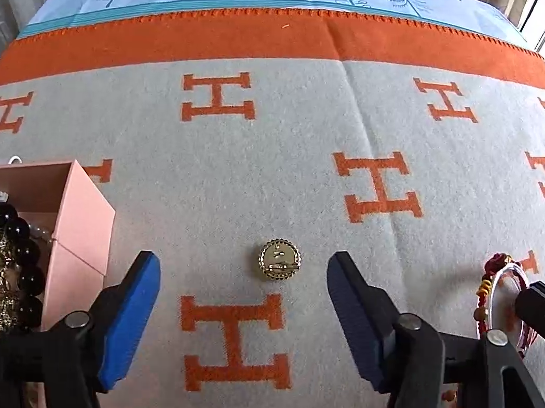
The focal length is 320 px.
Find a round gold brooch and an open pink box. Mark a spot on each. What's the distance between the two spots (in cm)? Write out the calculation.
Round gold brooch: pixel (279, 260), depth: about 14.4 cm
Open pink box: pixel (81, 199), depth: about 12.3 cm
Gap in the image plane: about 9.0 cm
Depth gap = 14.4 - 12.3 = 2.1 cm
Total distance = sqrt(gap in the image plane^2 + depth gap^2) = sqrt(9.0^2 + 2.1^2) = 9.2 cm
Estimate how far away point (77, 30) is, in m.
0.257
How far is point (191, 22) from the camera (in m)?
0.252
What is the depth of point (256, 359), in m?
0.123
